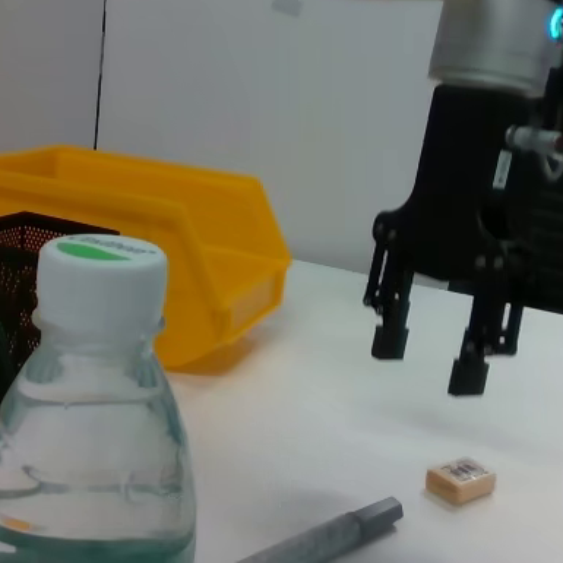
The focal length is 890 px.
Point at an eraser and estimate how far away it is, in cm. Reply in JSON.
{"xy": [461, 481], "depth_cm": 46.7}
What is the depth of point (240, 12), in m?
0.915
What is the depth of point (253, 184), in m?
0.674
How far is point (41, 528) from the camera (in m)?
0.206
